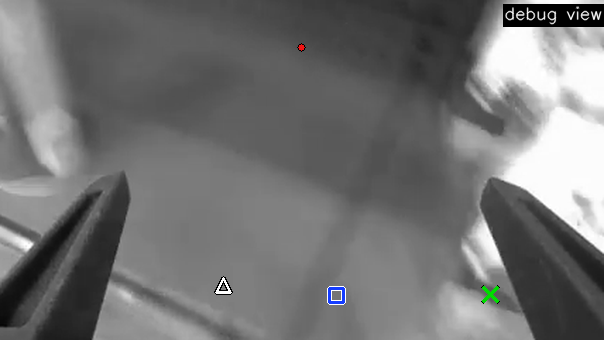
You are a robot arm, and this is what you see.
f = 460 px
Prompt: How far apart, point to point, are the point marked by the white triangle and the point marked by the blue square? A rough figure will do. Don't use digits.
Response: Seven centimetres.

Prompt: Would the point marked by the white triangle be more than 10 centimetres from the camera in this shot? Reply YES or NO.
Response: YES.

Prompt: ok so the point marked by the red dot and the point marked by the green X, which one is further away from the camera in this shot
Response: The point marked by the red dot.

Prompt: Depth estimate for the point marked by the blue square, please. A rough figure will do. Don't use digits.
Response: Twenty-seven centimetres.

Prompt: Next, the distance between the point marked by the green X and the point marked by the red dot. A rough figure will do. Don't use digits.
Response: Thirty-one centimetres.

